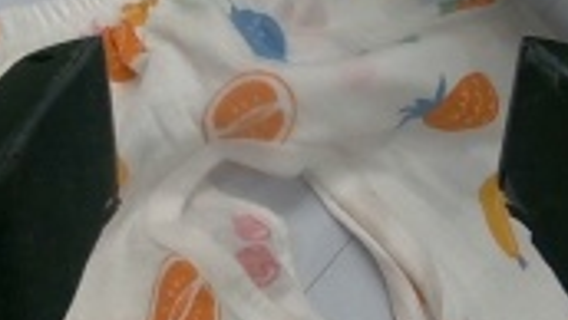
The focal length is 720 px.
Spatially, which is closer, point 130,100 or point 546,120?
point 546,120

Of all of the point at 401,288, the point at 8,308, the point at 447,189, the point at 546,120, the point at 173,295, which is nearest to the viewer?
the point at 8,308

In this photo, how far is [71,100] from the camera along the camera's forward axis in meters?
0.10

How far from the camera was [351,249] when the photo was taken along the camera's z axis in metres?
0.24

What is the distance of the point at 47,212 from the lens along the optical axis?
3.48 inches

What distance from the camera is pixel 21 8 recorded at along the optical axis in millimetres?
263

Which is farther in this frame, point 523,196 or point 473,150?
point 473,150

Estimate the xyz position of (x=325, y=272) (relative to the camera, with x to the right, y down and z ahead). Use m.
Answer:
(0.013, 0.037, 0.236)

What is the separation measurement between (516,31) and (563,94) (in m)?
0.24

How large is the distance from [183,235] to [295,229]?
39 mm

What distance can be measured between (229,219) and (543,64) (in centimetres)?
14.7

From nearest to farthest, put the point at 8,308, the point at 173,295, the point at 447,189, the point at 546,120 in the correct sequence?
the point at 8,308, the point at 546,120, the point at 173,295, the point at 447,189

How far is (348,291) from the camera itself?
23.4cm

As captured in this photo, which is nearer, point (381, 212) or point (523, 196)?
point (523, 196)

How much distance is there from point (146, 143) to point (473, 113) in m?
0.13

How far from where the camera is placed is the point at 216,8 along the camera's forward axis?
0.27 metres

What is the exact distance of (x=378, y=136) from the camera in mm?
269

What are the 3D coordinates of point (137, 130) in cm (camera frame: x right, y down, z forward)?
(-4.8, -1.0, 23.4)

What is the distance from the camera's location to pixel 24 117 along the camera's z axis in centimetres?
8.5

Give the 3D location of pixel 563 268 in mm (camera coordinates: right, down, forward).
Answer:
(39, 15, 101)

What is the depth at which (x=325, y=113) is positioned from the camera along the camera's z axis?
0.24 m

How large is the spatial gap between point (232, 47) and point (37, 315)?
18.2 cm

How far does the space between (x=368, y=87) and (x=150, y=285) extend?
0.319 feet
